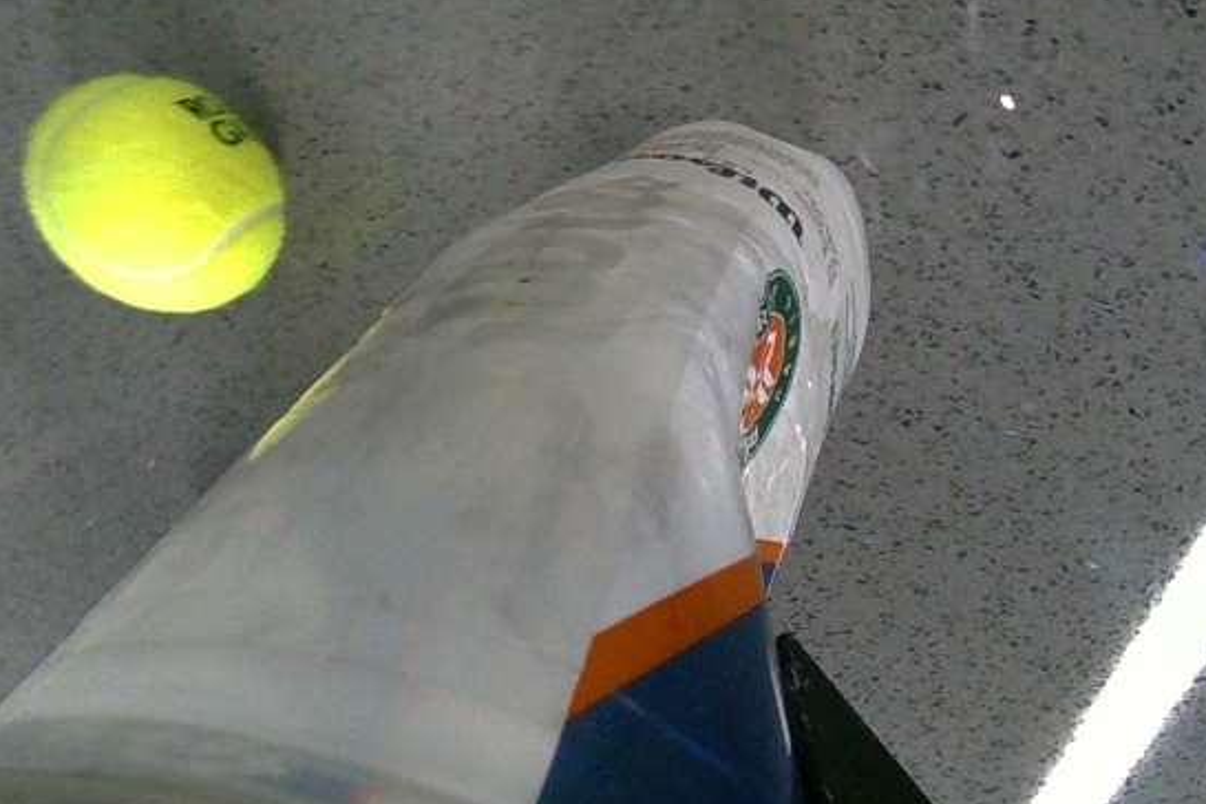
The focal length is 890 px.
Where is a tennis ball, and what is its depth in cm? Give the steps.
Position in the image: (153, 191)
Opposite edges: (153, 78), (153, 310)
Span in pixels = 310 - 78 = 232 px
Real span ~ 6.6 cm
Depth = focal length * real span / span in pixels = 890 * 6.6 / 232 = 25.3 cm
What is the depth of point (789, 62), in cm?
23.8
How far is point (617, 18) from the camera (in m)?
0.24
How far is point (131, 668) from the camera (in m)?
0.06
